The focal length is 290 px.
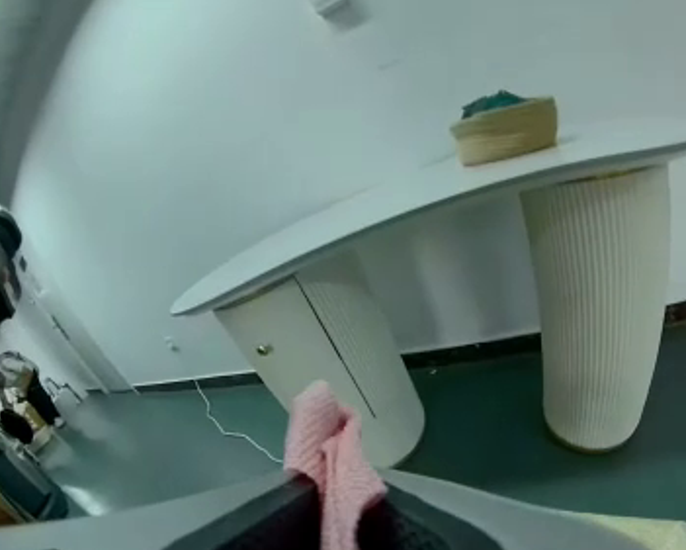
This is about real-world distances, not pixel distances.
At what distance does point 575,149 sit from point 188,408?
2.263 m

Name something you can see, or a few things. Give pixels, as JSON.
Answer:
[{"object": "seat", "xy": [655, 539]}]

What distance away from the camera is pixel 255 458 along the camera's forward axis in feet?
3.609

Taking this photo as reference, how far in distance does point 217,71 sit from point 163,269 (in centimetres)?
102.6

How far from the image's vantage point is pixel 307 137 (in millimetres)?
948

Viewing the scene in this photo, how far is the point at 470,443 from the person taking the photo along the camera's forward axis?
0.797 m

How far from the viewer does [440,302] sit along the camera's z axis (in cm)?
106.4

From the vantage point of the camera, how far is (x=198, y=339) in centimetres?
165.1

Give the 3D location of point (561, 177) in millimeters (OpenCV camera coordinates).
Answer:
(291, -139, 345)

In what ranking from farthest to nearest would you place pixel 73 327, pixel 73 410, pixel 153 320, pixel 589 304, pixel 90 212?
pixel 73 410 > pixel 73 327 > pixel 153 320 > pixel 90 212 > pixel 589 304

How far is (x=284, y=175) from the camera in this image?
1.032 m

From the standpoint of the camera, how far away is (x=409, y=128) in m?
0.848

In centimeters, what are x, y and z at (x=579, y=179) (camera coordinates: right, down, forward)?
(35.7, -15.6, 38.1)

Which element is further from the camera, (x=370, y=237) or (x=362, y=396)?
(x=362, y=396)

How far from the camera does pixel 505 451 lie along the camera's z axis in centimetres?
71.7

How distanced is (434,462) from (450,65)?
3.845 ft

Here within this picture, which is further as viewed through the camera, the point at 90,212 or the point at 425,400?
the point at 90,212

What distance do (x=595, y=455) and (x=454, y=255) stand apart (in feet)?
2.430
